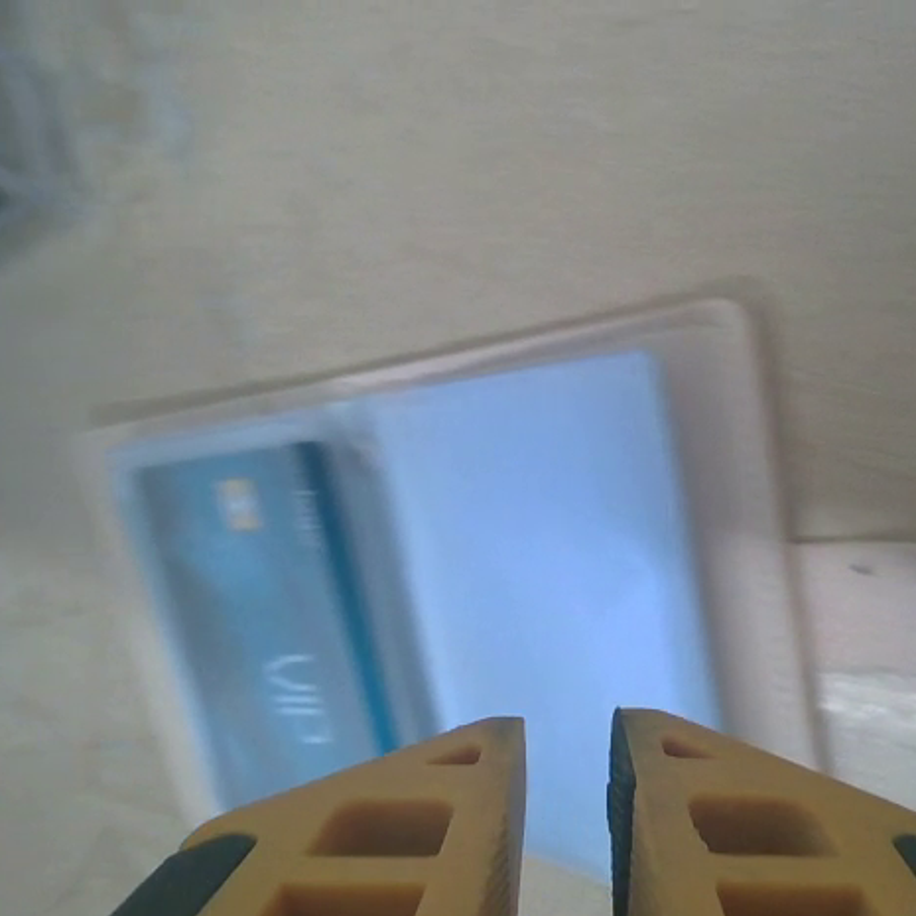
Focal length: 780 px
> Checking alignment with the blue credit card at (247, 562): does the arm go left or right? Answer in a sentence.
Relative to my fingers, the blue credit card at (247, 562) is on my left.
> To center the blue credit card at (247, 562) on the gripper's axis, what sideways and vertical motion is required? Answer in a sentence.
The sideways and vertical offset from the gripper's axis to the blue credit card at (247, 562) is 0.071 metres to the left and 0.021 metres down.
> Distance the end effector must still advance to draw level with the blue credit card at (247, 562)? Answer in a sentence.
Along the tool axis, the blue credit card at (247, 562) sits beyond the tool tip by 0.071 metres.
